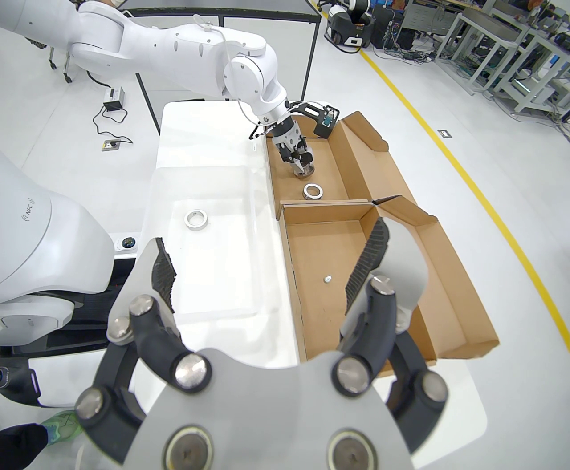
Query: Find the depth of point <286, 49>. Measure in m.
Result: 0.856 metres
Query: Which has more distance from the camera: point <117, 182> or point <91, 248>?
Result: point <117, 182>
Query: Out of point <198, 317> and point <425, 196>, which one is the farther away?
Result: point <425, 196>
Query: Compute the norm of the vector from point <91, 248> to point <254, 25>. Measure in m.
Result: 0.927 metres
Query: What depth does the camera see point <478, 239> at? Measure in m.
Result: 1.426 metres
